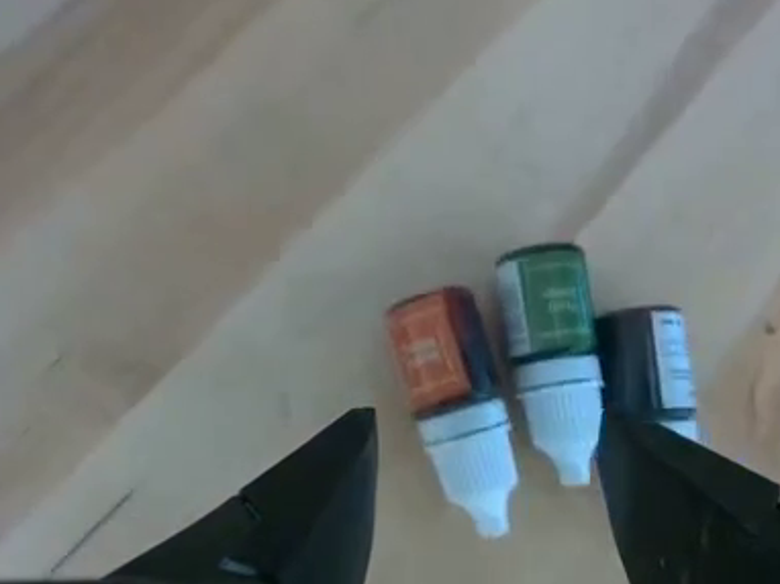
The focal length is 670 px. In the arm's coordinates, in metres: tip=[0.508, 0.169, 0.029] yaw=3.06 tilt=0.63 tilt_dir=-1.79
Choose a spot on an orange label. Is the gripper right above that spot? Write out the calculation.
Orange label: at (427, 348)
Going straight down, the gripper lands at: (488, 455)
Gap right in the image ≈ -0.012 m
Gap up in the image ≈ 0.019 m
Image right, in the arm's axes = (cos(yaw), sin(yaw)) = (cos(3.06), sin(3.06)) = (-0.997, 0.082)
Image up, in the arm's axes = (-sin(yaw), cos(yaw)) = (-0.082, -0.997)
Move = gap right × image right + gap up × image up = -0.012 × (-0.997, 0.082) + 0.019 × (-0.082, -0.997) = (0.010, -0.020) m
Target = tip + move = (0.508, 0.169) + (0.010, -0.020) = (0.518, 0.149) m
Length of the move = √(0.010² + (-0.020)²) = 0.022 m
Lined up (within 0.02 m)? 0.022 ≥ 0.02, so no
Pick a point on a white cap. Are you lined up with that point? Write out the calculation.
White cap: at (558, 384)
Going straight down, the gripper lands at: (488, 455)
Gap right in the image ≈ 0.014 m
Gap up in the image ≈ 0.013 m
Image right, in the arm's axes = (cos(yaw), sin(yaw)) = (cos(3.06), sin(3.06)) = (-0.997, 0.082)
Image up, in the arm's axes = (-sin(yaw), cos(yaw)) = (-0.082, -0.997)
Move = gap right × image right + gap up × image up = 0.014 × (-0.997, 0.082) + 0.013 × (-0.082, -0.997) = (-0.015, -0.012) m
Target = tip + move = (0.508, 0.169) + (-0.015, -0.012) = (0.493, 0.157) m
Length of the move = √((-0.015)² + (-0.012)²) = 0.019 m
Lined up (within 0.02 m)? 0.019 < 0.02, so yes
